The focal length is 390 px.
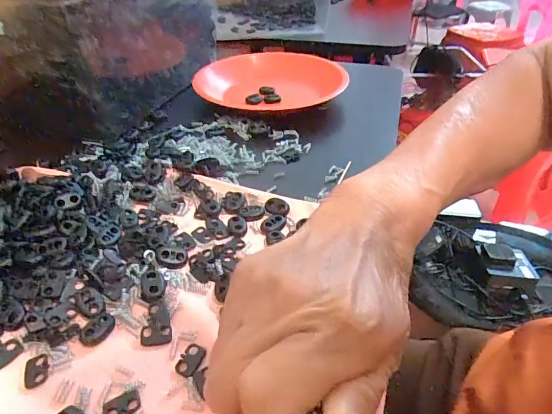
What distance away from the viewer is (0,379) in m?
0.21

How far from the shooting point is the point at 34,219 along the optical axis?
284 millimetres

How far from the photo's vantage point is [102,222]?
11.70 inches

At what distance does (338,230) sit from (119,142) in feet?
0.99

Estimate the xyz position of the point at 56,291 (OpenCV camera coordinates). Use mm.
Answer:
(-140, 54, 248)

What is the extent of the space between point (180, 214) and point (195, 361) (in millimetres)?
136

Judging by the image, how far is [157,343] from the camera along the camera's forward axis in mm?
229

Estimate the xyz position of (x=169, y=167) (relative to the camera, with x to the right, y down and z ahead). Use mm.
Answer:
(-96, -36, 350)

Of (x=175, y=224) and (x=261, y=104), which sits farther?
(x=261, y=104)

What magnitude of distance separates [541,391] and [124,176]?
364 millimetres

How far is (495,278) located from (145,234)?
52.2 centimetres

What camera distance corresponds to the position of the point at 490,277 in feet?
1.91

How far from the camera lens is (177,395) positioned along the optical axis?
205 millimetres

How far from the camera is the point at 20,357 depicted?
0.22 m

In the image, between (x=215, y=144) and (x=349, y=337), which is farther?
(x=215, y=144)

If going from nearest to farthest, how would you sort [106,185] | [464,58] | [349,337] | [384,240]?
[349,337]
[384,240]
[106,185]
[464,58]

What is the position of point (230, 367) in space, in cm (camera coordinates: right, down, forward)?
(-1.8, 6.2, 15.1)

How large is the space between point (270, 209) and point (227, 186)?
48mm

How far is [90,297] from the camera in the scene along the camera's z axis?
24.6 cm

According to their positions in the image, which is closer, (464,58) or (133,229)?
(133,229)

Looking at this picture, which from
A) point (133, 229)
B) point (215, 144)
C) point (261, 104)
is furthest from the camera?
point (261, 104)

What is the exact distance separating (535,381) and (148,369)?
271mm

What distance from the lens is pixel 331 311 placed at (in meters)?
0.15
